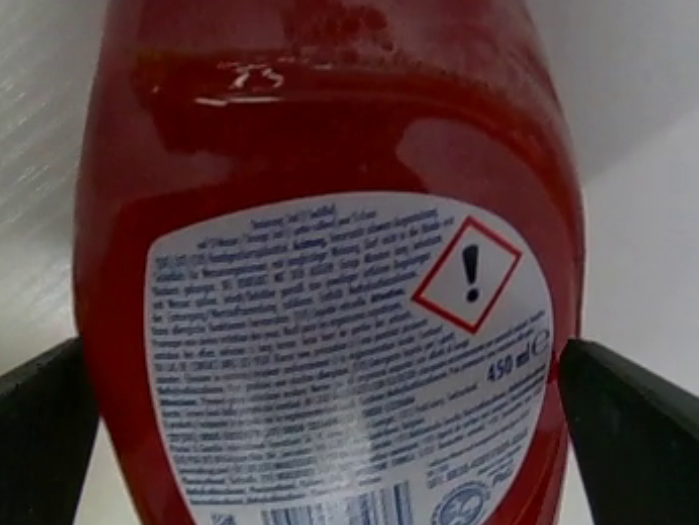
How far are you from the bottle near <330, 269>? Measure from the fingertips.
Around 1.6 inches
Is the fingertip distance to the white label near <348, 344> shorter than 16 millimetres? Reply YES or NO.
NO
